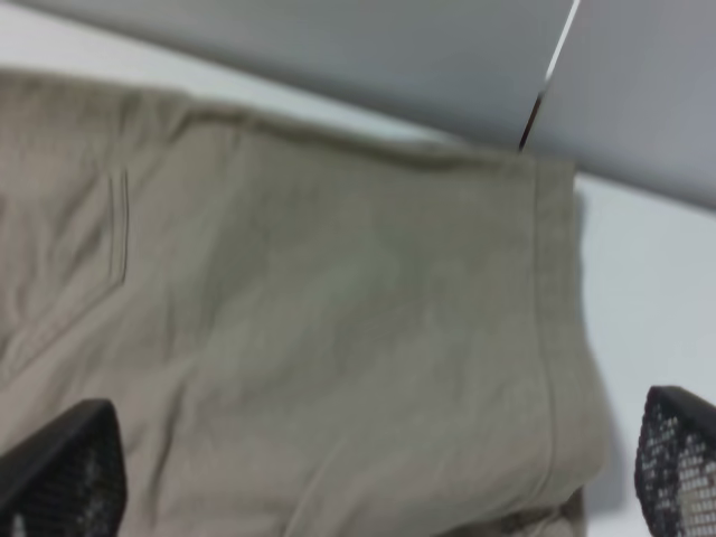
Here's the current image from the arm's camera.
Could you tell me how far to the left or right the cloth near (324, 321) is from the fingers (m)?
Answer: Left by 0.020 m.
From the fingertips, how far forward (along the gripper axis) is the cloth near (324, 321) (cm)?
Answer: 21.8 cm.
